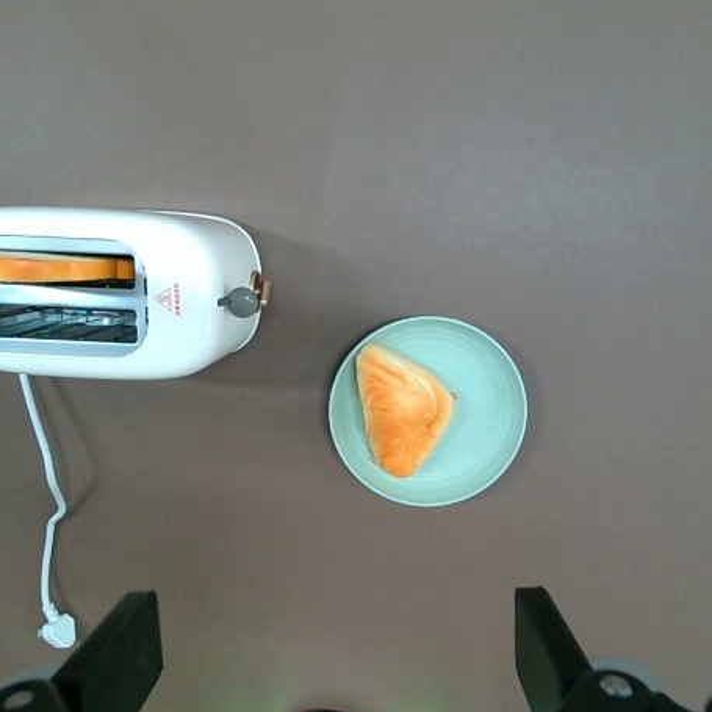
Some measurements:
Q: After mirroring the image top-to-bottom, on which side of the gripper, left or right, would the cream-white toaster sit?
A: Left.
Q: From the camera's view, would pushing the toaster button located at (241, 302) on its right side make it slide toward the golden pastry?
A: No.
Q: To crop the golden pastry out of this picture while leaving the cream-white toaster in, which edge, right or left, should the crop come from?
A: Right.
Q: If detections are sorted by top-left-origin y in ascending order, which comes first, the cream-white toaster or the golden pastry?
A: The cream-white toaster.
